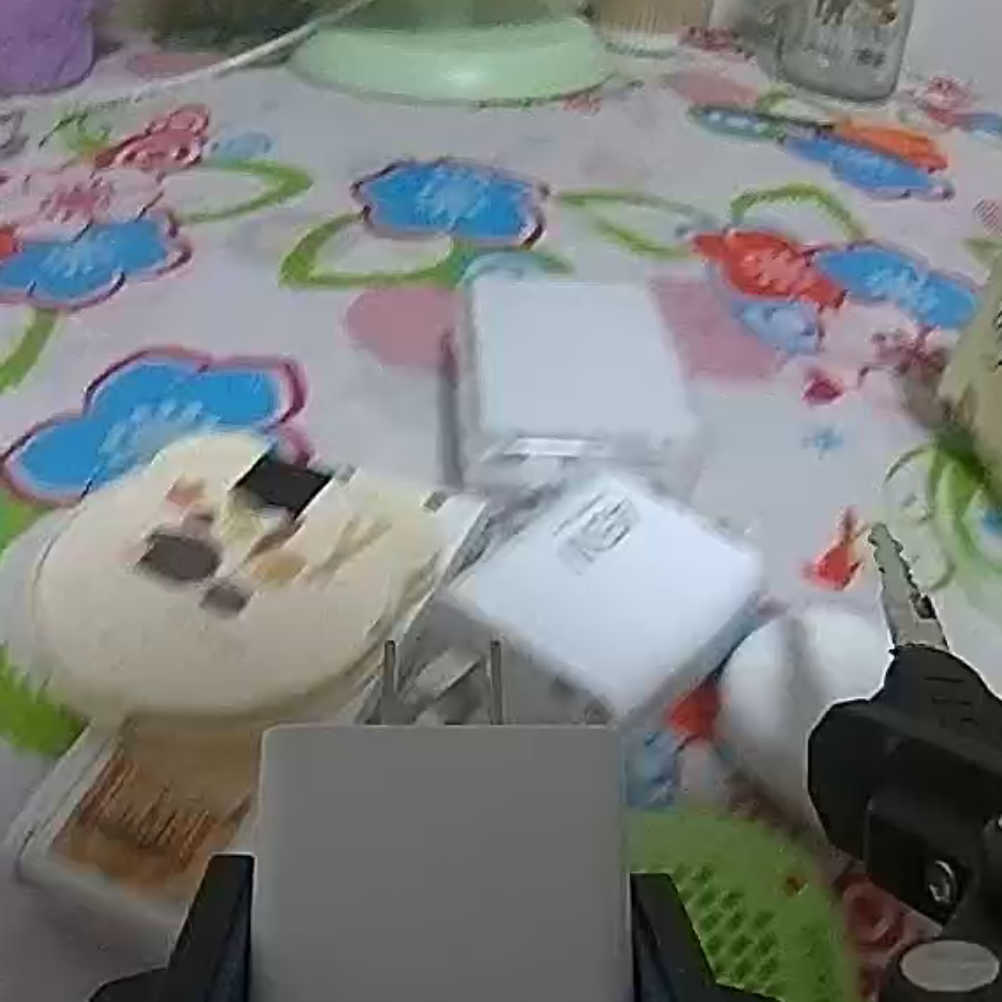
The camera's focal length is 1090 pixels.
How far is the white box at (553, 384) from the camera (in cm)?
26.9
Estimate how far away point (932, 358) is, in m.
0.332
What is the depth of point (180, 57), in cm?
53.4
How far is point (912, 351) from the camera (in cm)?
33.5
